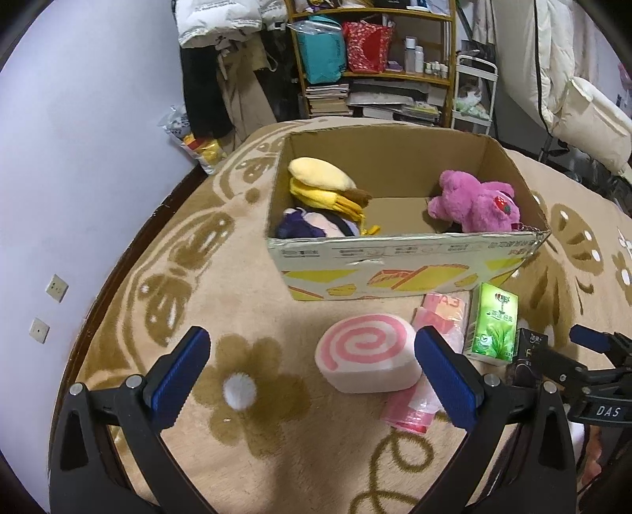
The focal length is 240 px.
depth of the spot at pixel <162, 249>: 34.2 centimetres
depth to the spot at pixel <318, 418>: 18.1 centimetres
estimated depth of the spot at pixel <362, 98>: 94.5 centimetres
